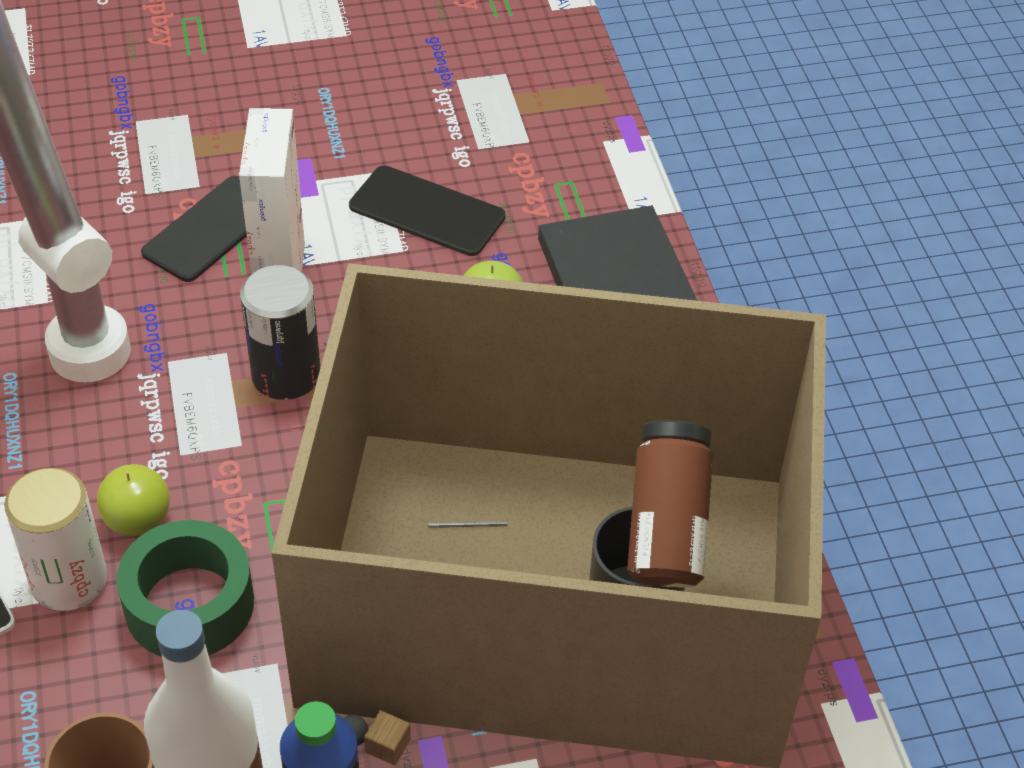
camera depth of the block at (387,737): 1.41 m.
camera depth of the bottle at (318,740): 1.31 m.
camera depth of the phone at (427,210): 1.84 m.
